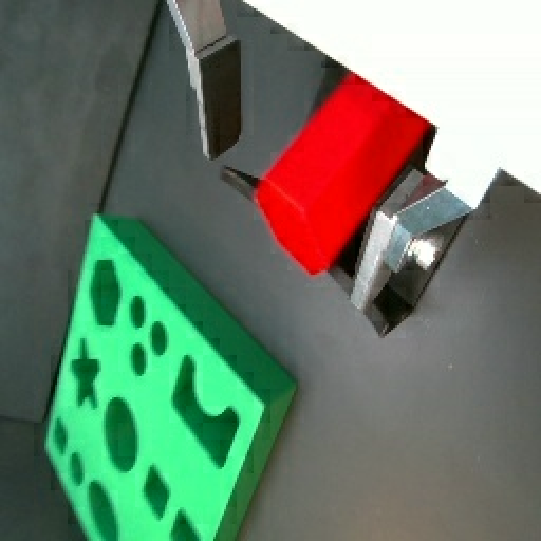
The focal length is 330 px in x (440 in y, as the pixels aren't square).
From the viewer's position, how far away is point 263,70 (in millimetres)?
277

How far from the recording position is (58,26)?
12.93 inches

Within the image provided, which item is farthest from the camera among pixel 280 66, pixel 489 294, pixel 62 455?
pixel 62 455

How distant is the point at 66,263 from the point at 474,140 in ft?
1.485

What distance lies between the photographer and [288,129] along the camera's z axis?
0.265 metres

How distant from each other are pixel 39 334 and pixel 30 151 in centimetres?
18.6

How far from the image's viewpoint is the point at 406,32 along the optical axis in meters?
0.068

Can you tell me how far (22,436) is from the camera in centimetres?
46.8

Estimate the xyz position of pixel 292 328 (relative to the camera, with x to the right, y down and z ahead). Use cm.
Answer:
(2.3, 3.3, 26.5)

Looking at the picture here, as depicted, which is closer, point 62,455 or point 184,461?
point 184,461

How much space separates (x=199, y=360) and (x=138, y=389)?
0.261 ft

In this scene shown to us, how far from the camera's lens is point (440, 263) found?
20.5 cm

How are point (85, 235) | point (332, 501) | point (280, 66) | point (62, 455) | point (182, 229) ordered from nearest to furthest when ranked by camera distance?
point (332, 501) < point (280, 66) < point (182, 229) < point (62, 455) < point (85, 235)

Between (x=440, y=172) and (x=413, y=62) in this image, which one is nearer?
(x=413, y=62)

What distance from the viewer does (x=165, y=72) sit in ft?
1.120

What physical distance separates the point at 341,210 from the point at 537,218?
118mm

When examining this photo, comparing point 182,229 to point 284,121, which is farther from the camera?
point 182,229

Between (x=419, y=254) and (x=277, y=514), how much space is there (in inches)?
7.68

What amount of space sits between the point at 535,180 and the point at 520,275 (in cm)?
15.6

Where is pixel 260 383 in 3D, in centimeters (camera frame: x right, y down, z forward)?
(-0.2, 6.0, 24.0)

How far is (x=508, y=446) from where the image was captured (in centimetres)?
19.0

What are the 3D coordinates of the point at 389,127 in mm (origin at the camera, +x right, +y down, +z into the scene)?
(62, -54, 163)

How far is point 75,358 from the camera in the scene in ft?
1.151
